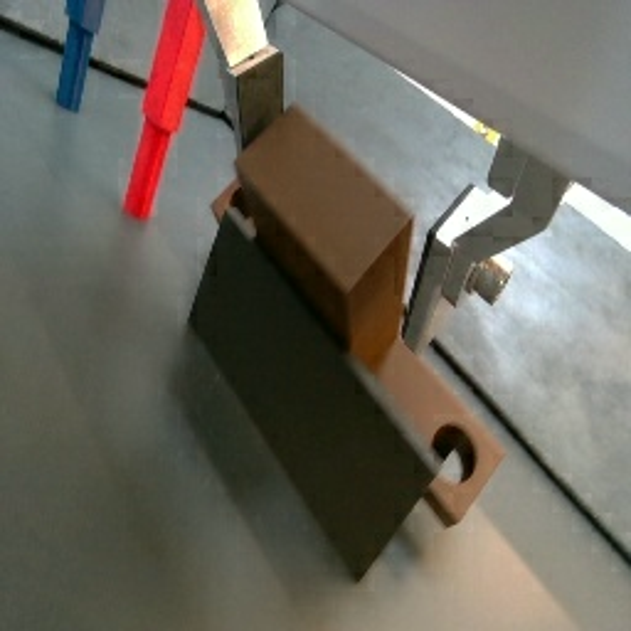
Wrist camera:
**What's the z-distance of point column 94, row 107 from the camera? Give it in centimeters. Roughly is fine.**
30 centimeters

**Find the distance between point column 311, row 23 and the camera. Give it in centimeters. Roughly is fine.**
54 centimeters

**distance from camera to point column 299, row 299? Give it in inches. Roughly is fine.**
6 inches

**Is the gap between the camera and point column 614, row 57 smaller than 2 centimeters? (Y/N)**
N

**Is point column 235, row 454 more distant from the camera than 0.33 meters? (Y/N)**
N

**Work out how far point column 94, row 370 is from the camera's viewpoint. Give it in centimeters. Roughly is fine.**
14 centimeters

